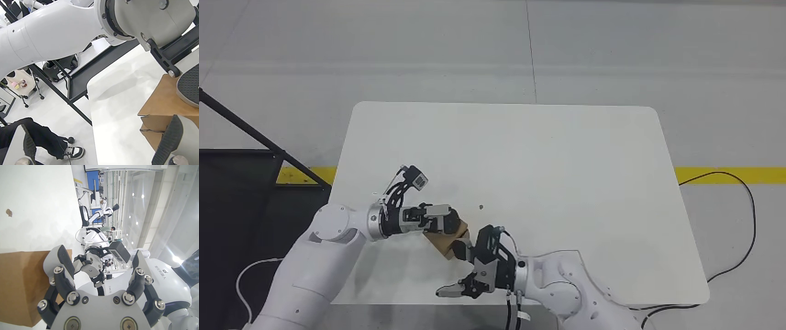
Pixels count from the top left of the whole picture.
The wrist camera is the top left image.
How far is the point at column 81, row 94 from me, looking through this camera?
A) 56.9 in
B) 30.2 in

B)

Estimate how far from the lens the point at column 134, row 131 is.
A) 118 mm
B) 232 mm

B)

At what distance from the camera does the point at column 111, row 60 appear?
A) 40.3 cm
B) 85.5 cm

B)

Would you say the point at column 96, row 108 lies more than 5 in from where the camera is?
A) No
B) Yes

B)

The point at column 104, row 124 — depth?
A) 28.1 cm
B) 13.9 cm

A)

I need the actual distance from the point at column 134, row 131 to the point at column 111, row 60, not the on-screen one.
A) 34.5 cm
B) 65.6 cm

B)

